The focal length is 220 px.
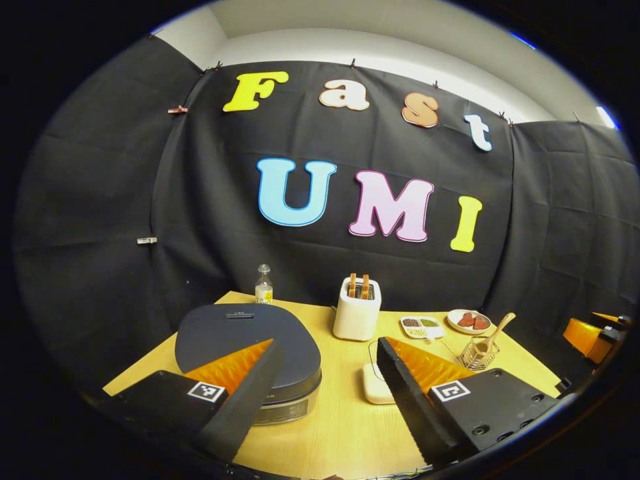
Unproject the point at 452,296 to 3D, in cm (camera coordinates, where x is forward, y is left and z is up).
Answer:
(83.3, -62.3, -30.0)

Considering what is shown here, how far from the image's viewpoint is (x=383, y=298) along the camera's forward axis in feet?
2.837

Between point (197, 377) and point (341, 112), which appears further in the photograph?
point (341, 112)

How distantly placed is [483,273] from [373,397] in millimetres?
856

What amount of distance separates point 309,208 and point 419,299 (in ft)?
2.199

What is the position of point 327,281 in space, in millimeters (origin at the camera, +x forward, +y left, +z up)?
(858, -28, -191)

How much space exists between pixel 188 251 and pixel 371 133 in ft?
3.291

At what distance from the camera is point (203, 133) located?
793 mm

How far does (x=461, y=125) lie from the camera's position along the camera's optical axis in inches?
28.36

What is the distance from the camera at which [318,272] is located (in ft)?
2.802

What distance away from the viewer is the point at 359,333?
56.8 centimetres

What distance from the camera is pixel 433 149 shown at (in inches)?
30.40

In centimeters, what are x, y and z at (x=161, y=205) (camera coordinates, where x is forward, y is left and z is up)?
(79.0, 74.9, 19.1)

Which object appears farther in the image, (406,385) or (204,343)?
(204,343)

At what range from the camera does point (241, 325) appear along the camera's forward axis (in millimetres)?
332

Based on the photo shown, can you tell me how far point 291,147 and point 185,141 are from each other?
55.8cm

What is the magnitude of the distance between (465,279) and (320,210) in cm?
76.1

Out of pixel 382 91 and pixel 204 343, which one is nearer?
pixel 204 343

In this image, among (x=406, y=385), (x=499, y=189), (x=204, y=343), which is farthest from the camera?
(x=499, y=189)

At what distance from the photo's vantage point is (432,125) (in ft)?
2.478

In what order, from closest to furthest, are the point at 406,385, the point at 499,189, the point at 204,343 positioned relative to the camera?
the point at 406,385 < the point at 204,343 < the point at 499,189

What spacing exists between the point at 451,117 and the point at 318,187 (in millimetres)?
785

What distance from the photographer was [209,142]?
31.70 inches
